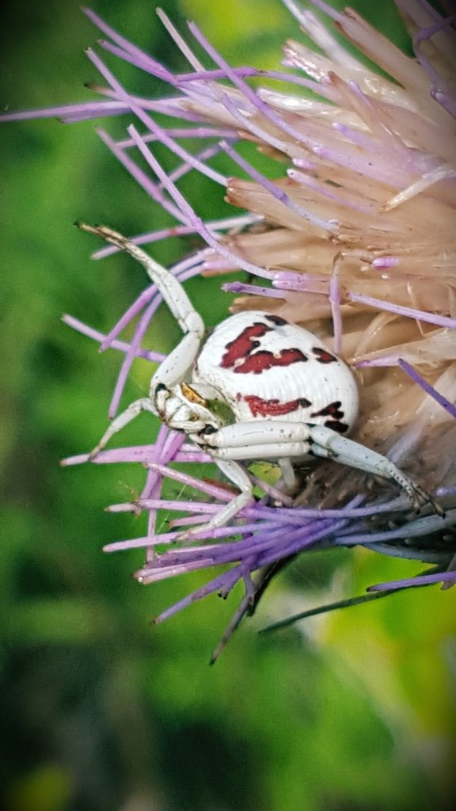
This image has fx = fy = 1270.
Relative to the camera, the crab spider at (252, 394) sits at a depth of 0.05 m.
